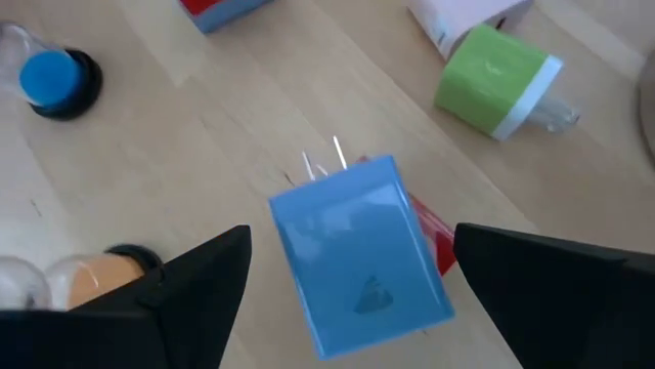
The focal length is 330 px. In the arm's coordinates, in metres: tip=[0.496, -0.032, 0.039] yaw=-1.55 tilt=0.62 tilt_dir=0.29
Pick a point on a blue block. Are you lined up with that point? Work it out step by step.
Blue block: pixel (372, 295)
Going straight down, the gripper lands at: (358, 240)
Gap right in the image: about 0.005 m
Gap up in the image: about -0.017 m
Image right, in the arm's axes = (cos(yaw), sin(yaw)) = (cos(-1.55), sin(-1.55)) = (0.021, -1.000)
Image up, in the arm's axes = (-sin(yaw), cos(yaw)) = (1.000, 0.021)
Move = gap right * image right + gap up * image up = 0.005 * (0.021, -1.000) + (-0.017) * (1.000, 0.021) = (-0.017, -0.005) m
Goal = tip + move = (0.496, -0.032) + (-0.017, -0.005) = (0.479, -0.037) m
Distance to move = sqrt((-0.017)^2 + (-0.005)^2) = 0.018 m
Lined up (within 0.02 m)? 0.018 < 0.02, so yes
